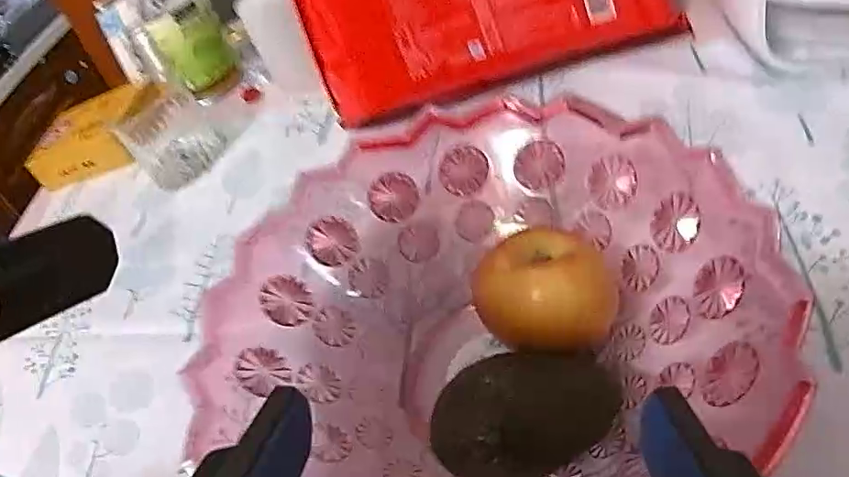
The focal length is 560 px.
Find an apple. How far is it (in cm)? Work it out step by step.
Location: (546, 291)
Endpoints: (472, 289), (617, 289)
Size in the image = 617 - 472 = 145 px
Actual size ≈ 6.6 cm
Depth = focal length · actual size / size in the image = 560 · 6.6 / 145 = 25.5 cm
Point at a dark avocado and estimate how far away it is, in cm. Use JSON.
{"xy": [516, 415], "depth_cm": 21.0}
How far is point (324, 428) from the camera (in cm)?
25.2
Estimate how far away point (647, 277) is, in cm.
26.7
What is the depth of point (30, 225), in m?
0.517
